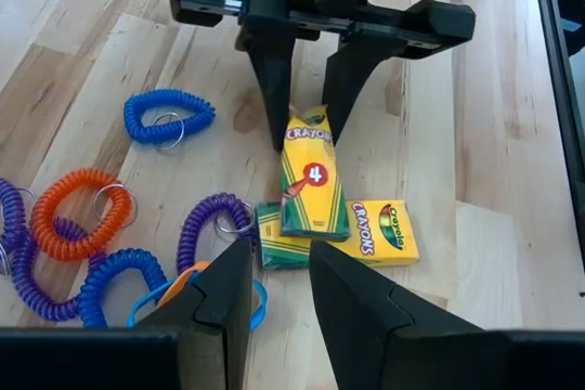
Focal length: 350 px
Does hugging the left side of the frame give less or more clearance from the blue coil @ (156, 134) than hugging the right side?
Less.
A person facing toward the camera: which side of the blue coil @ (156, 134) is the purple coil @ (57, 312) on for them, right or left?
Right.
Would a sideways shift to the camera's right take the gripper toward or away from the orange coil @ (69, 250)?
Away from.
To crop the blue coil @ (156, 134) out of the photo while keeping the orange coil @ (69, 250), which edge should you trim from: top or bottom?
Top.
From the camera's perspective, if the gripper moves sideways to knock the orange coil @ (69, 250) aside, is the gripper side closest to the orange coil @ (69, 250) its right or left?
Left.
